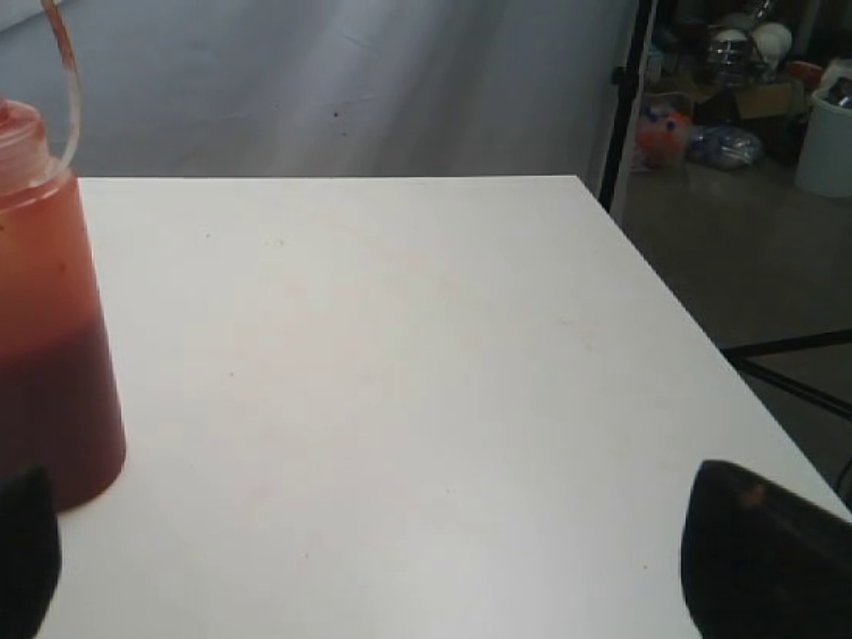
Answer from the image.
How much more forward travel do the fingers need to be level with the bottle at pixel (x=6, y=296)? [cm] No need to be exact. 17
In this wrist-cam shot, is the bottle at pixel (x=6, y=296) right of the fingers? No.
